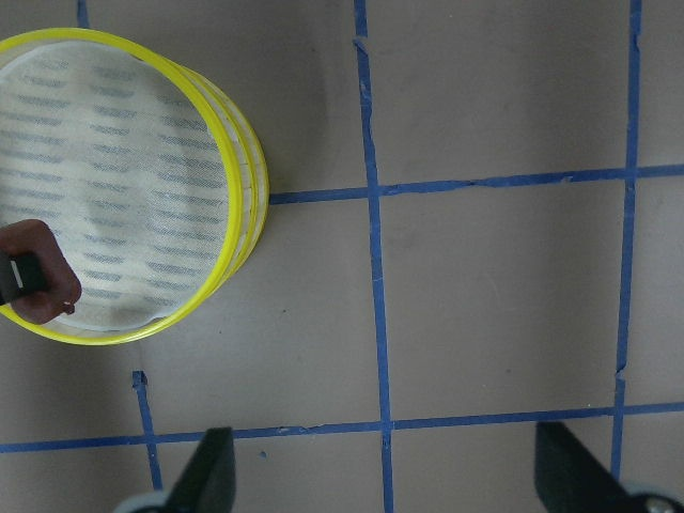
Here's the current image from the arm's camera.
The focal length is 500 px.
[INFO] closer to viewer the spot at (583, 361) vs the spot at (153, 106): the spot at (153, 106)
[INFO] Distance (the spot at (88, 439), the spot at (351, 342)): 11.6 inches
[INFO] the spot at (235, 114) distance from the spot at (289, 135): 2.7 inches
[INFO] the spot at (235, 114) depth from viewpoint: 15.5 inches
